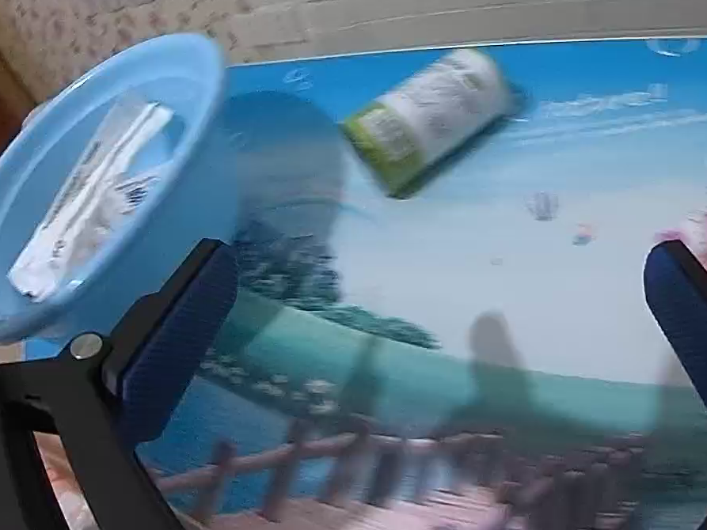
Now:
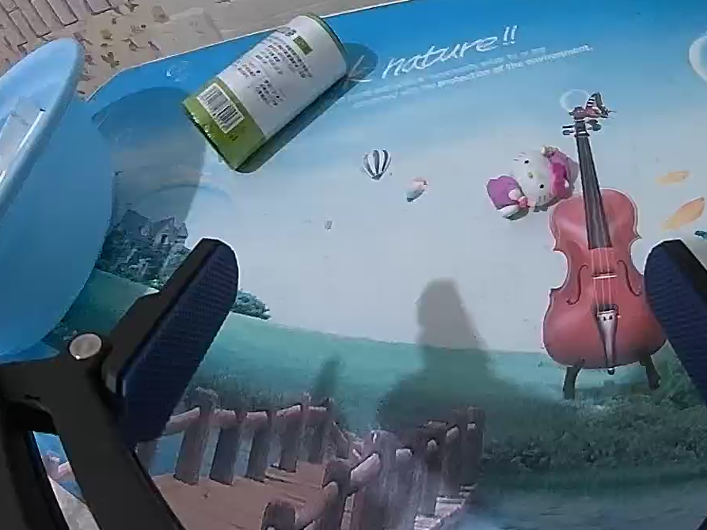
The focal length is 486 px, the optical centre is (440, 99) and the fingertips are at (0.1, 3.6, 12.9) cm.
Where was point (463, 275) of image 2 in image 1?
[629, 318]
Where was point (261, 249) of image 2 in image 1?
[424, 279]
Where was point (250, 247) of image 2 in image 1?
[408, 276]
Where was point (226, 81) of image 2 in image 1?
[397, 109]
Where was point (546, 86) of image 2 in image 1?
[693, 148]
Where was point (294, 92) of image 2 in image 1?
[459, 127]
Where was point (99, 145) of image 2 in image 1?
[223, 148]
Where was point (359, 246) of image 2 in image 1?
[529, 284]
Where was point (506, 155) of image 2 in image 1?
[669, 211]
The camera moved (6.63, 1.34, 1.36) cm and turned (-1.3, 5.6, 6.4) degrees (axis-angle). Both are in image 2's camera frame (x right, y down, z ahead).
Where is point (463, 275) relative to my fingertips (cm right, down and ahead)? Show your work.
Match in image 1: (629, 318)
Lens distortion: too large to triangulate
Depth by eye: about 18.5 cm
Right of the camera: about 0.9 cm
Down from the camera: about 7.0 cm
Offset = (right, down, depth) - fingertips = (0.9, 7.0, 18.5) - (0.1, 3.6, 12.9) = (0.8, 3.4, 5.6) cm
Between the fingers? no
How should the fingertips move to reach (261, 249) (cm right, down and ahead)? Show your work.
Match in image 1: (424, 279)
Lens distortion: too large to triangulate
Depth by eye: about 22.0 cm
Right of the camera: about -8.8 cm
Down from the camera: about 7.4 cm
Offset = (right, down, depth) - fingertips = (-8.8, 7.4, 22.0) - (0.1, 3.6, 12.9) = (-8.9, 3.8, 9.1) cm
Between the fingers? no
